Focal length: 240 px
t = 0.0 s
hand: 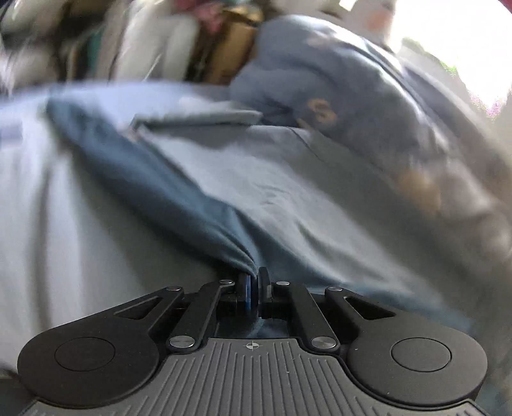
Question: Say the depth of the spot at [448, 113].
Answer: 39.1 cm

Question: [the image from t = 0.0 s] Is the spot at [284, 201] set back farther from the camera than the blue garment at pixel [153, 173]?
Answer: yes

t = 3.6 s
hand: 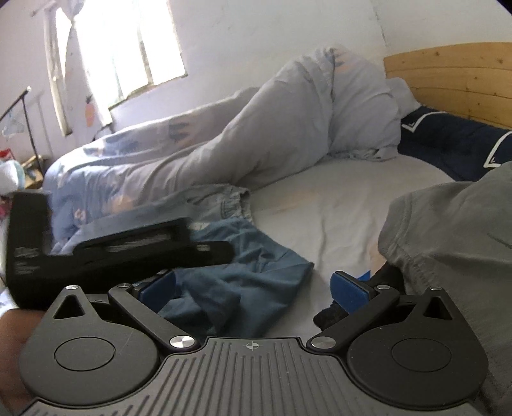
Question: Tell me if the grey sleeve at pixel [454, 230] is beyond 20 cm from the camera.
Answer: no

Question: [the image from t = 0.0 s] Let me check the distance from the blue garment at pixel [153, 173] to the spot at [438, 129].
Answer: 53.6 cm

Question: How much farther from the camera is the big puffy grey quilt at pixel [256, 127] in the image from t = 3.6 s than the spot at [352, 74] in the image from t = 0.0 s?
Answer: 25.6 cm

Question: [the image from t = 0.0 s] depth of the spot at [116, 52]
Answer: 58.9 cm

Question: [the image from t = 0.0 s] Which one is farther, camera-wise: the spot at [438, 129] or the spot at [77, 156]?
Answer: the spot at [438, 129]

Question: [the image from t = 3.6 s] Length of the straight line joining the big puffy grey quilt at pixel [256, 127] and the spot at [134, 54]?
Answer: 109.6 cm

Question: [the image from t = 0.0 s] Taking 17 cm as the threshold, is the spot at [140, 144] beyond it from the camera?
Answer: yes

